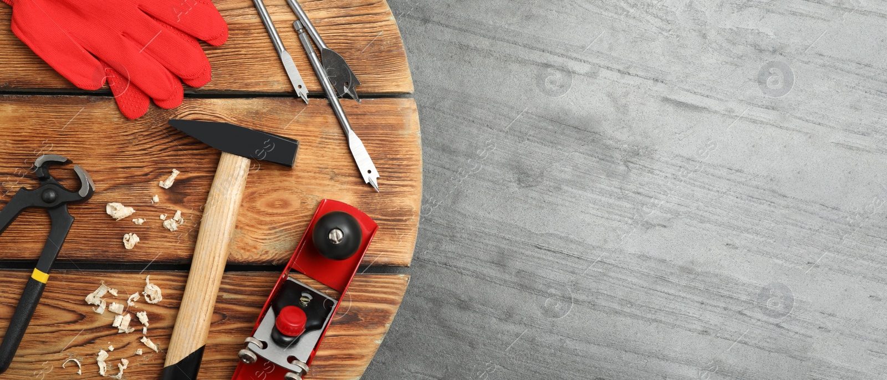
[request] Estimate the distance between the camera and the black hammer head. I need it in centimetres. Roughly is fine. Use a full sentence.
[reply] From the lens, the black hammer head is about 46 cm away.
[request] Tell me how long the black hammer head is, end to end. I need it in centimetres. Roughly is fine. Use a full sentence.
[reply] Measured end to end, the black hammer head is approximately 11 cm.
[request] Tell me if the black hammer head would slide into a 4 cm opening without touching the sides.
[reply] Yep.
